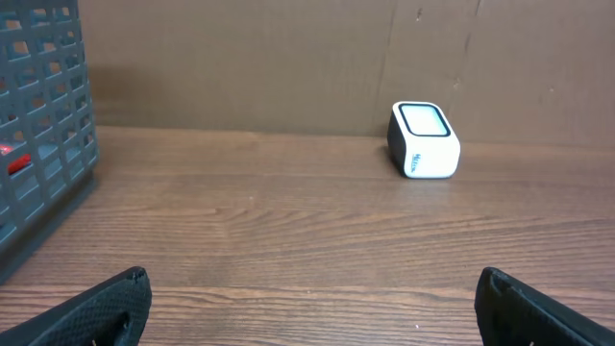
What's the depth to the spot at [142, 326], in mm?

around 90mm

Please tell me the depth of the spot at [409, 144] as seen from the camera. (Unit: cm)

around 47.7cm

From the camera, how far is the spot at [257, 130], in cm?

around 63.3cm

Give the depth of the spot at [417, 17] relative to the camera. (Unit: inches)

around 21.0in

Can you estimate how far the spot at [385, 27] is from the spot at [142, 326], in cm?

around 57.1cm

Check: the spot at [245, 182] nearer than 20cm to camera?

no

